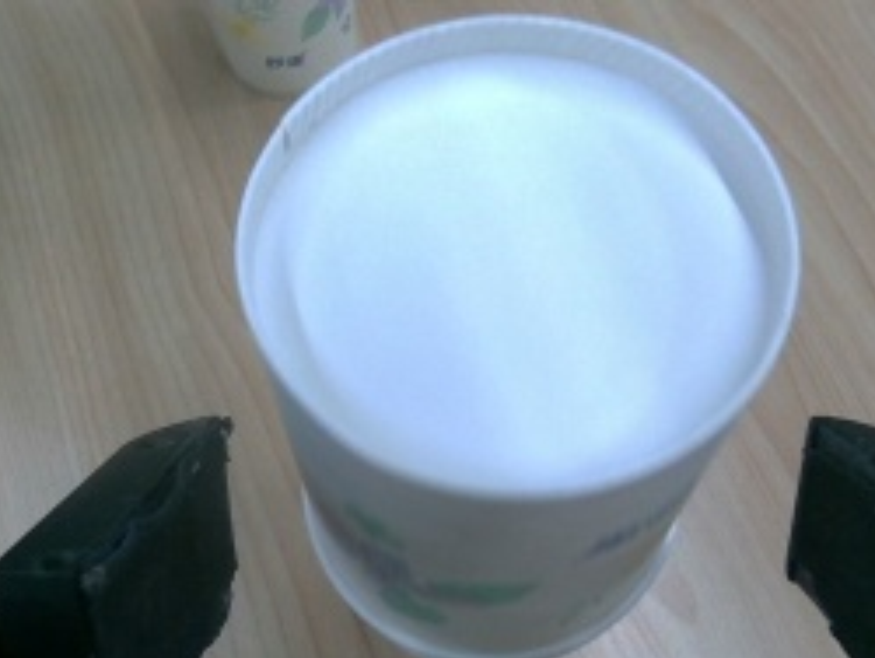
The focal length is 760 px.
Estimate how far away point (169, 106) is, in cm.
30.5
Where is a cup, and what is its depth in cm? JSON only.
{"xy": [288, 40], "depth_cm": 27.6}
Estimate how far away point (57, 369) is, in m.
0.267
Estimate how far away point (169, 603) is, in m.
0.077
